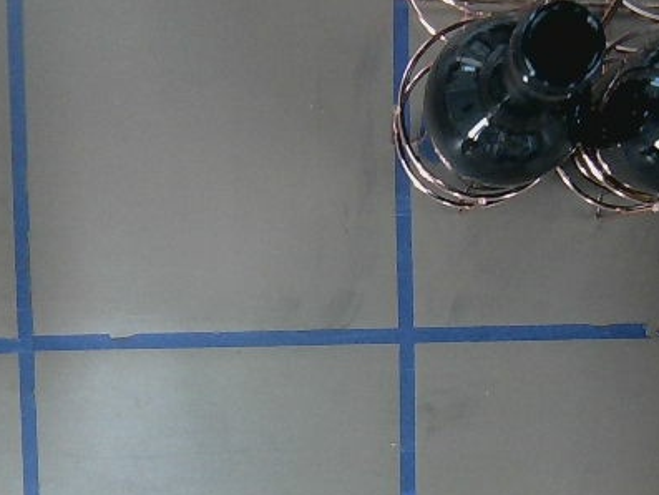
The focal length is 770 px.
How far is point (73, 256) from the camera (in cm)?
48.7
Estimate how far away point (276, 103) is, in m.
0.481
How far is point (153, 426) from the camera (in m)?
0.493
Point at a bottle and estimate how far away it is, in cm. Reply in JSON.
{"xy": [536, 85], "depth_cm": 23.5}
